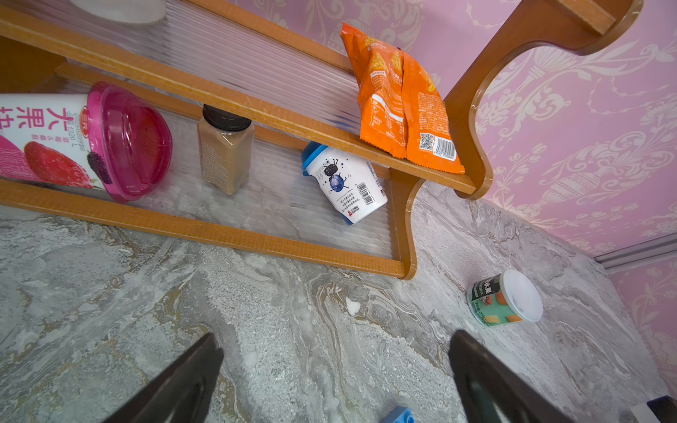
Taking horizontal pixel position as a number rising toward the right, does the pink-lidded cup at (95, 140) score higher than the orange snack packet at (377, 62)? No.
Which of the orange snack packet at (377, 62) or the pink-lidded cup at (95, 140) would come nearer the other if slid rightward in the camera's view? The pink-lidded cup.
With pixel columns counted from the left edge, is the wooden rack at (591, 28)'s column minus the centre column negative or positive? Positive.
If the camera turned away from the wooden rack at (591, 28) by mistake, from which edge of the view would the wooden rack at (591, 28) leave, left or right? Right.
